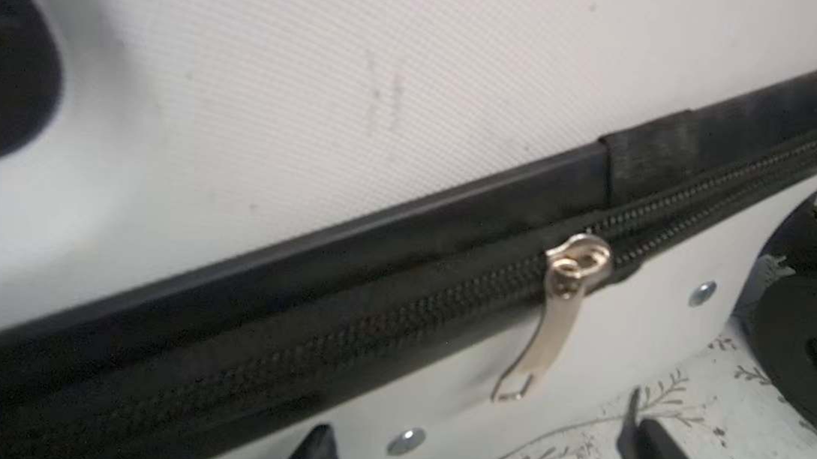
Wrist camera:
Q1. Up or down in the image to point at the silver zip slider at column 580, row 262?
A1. Up

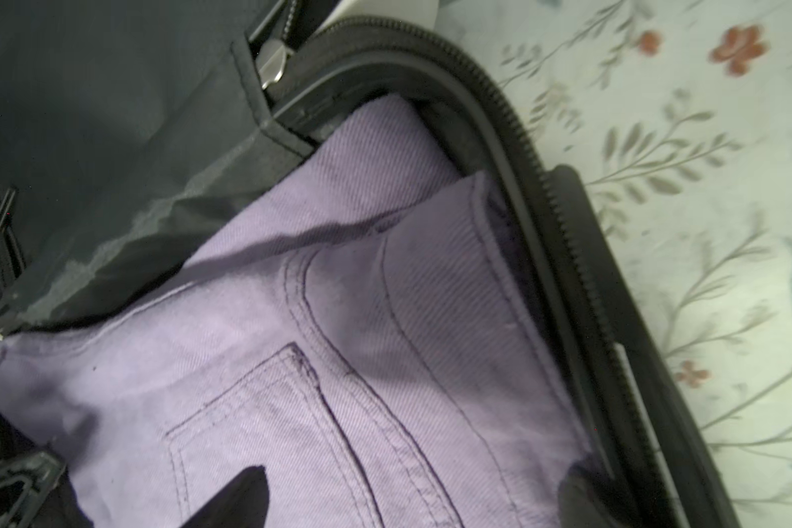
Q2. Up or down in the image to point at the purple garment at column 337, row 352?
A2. Up

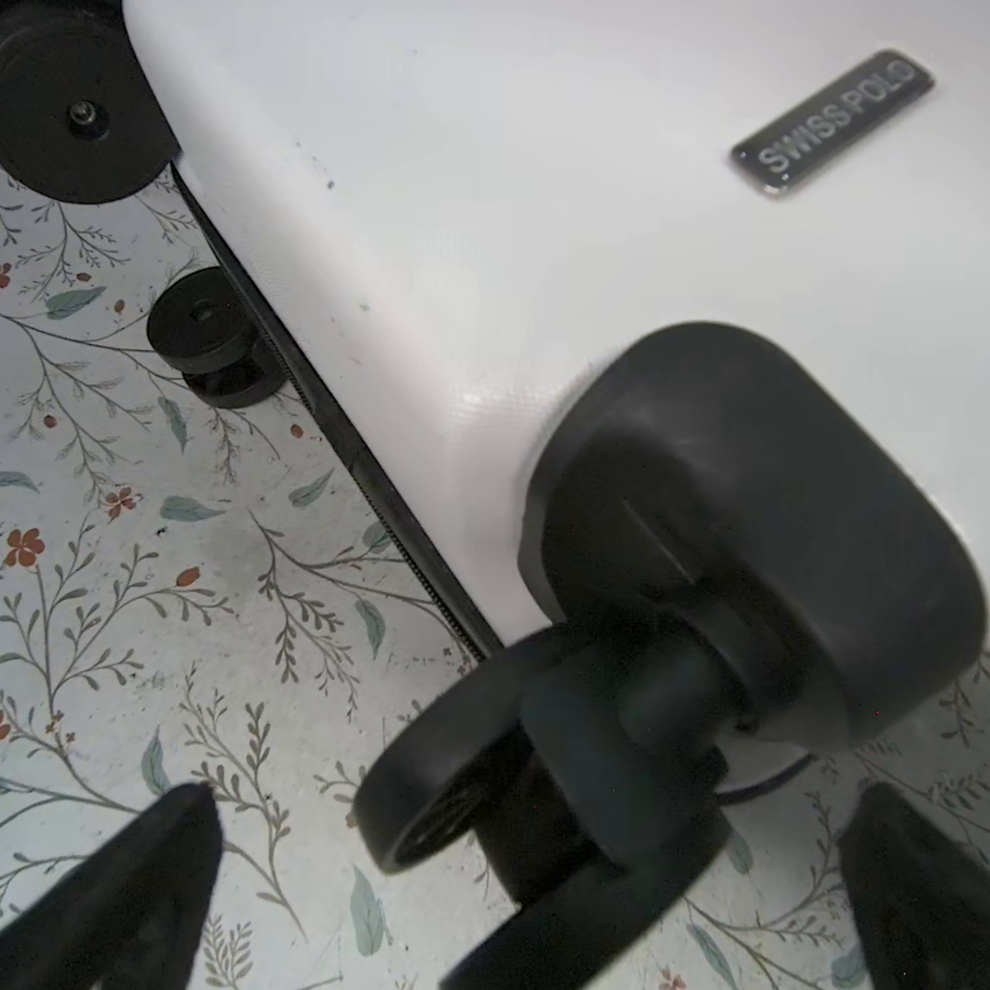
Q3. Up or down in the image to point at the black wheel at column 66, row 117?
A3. Up

